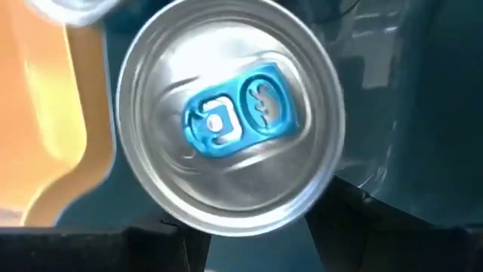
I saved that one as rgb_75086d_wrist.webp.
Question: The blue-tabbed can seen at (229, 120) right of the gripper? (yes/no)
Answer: No.

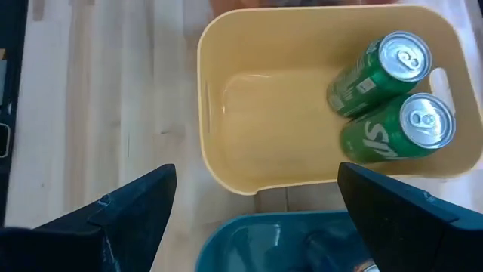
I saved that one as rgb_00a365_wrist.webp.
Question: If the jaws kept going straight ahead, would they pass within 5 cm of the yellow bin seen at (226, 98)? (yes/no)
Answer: Yes.

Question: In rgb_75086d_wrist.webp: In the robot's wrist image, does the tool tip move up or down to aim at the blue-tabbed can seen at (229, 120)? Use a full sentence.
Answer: Per the wrist feed, pointing the jaws at the blue-tabbed can seen at (229, 120) needs a move up.

